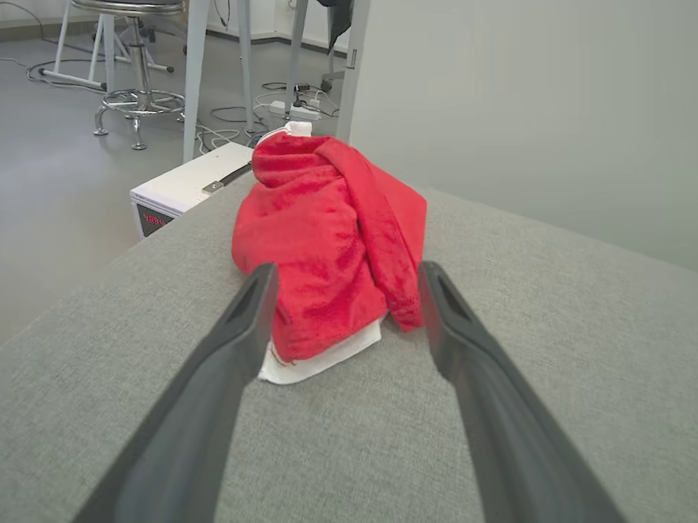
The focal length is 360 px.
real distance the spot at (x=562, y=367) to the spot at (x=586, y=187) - 47.0 centimeters
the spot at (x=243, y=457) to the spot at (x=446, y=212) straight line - 32.2 centimeters
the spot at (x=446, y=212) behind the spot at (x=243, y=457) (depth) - 22.2 centimeters
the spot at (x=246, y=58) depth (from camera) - 125.7 centimeters
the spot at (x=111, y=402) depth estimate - 20.0 centimeters
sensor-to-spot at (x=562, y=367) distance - 25.6 centimeters
